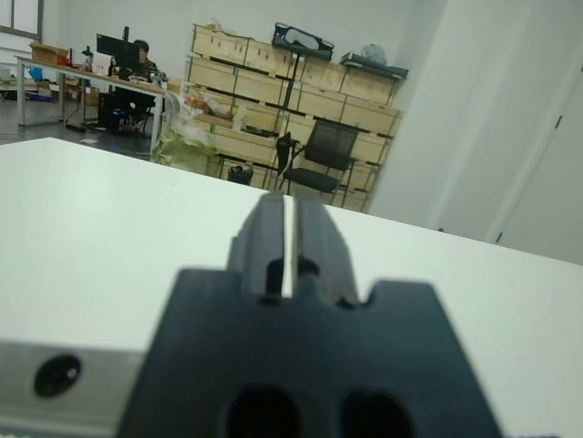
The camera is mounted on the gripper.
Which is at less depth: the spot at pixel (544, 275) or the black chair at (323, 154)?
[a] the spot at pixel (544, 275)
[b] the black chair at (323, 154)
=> a
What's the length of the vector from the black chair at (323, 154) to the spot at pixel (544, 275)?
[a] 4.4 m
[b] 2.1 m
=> b
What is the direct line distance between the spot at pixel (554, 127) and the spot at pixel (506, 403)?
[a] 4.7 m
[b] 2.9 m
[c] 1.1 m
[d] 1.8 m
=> b
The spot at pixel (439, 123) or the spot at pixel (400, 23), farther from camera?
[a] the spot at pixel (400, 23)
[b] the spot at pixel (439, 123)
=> a
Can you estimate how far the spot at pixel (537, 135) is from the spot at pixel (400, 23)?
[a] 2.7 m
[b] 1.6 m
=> b
